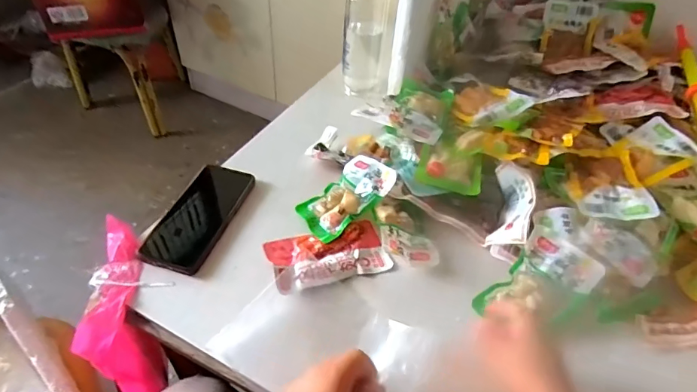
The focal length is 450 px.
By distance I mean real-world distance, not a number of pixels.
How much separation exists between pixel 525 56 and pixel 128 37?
1.091m

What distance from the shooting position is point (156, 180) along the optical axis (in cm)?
129.5

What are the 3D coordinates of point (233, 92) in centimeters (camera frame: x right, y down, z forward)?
(-37.0, -33.4, 143.4)

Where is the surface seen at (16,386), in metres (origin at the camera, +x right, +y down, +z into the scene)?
(-0.431, 0.247, 0.578)

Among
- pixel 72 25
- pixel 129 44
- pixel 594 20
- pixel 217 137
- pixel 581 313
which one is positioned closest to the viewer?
pixel 581 313

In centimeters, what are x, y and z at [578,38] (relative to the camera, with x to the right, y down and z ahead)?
(37.4, -25.6, 72.4)

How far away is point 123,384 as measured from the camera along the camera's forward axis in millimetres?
495

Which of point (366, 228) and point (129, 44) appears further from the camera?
point (129, 44)

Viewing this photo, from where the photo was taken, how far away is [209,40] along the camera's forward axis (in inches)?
52.93

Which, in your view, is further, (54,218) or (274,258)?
(54,218)

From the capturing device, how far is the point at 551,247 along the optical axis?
49.5 cm

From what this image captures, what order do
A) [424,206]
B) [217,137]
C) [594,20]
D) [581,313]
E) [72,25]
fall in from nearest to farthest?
[581,313] < [424,206] < [594,20] < [72,25] < [217,137]

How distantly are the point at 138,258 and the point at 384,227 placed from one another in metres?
0.280

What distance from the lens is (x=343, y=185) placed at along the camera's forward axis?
1.890 feet

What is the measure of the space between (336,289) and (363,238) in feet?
0.262

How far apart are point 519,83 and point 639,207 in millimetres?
254

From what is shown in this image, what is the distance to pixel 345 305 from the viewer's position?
0.474 meters

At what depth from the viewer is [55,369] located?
56.5 centimetres

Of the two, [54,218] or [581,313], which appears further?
[54,218]

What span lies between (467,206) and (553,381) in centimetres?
26.1

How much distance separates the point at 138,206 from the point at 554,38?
1.063 metres

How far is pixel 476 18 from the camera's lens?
2.687 ft

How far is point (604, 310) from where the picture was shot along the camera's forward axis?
1.523 ft
